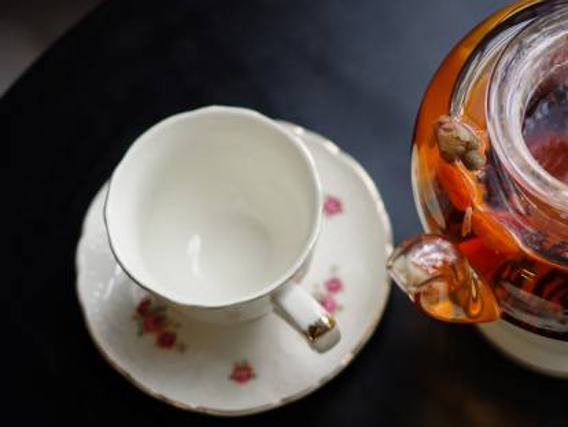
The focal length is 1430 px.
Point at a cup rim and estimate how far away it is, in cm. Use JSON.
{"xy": [301, 253], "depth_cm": 58.1}
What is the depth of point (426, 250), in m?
0.533
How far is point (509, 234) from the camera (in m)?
0.529
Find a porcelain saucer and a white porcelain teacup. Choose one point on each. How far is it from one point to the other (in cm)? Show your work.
Porcelain saucer: pixel (257, 342), depth ≈ 62.2 cm
White porcelain teacup: pixel (220, 220), depth ≈ 63.7 cm
Gap in the image plane ≈ 5.6 cm
Depth gap = 63.7 − 62.2 = 1.5 cm
Distance = √(gap in the image plane² + depth gap²) = √(5.6² + 1.5²) = 5.8 cm
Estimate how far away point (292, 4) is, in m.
0.691
